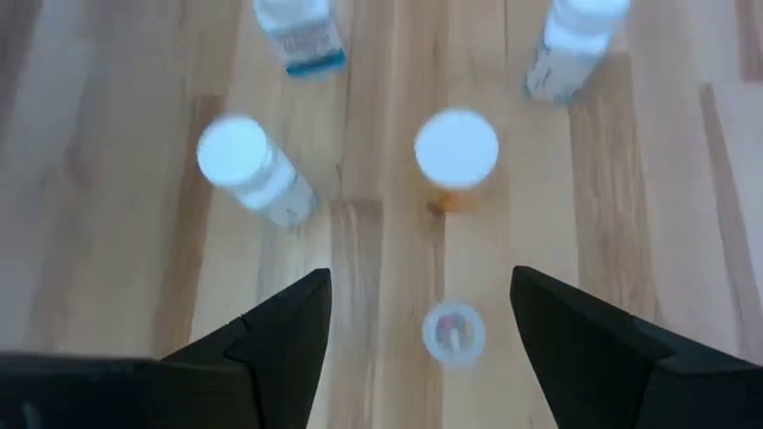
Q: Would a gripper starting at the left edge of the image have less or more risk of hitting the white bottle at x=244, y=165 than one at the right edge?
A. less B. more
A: B. more
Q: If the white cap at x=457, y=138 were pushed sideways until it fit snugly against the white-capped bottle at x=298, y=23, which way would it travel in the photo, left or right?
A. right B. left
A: B. left
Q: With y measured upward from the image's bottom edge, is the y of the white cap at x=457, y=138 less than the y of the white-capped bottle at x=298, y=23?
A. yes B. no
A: A. yes
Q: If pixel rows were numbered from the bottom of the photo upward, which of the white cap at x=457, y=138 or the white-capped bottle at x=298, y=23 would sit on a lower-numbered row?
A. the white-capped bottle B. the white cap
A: B. the white cap
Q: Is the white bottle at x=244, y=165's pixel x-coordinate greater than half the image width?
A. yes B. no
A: B. no
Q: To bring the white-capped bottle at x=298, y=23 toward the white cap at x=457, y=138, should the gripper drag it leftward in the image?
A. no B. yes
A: A. no
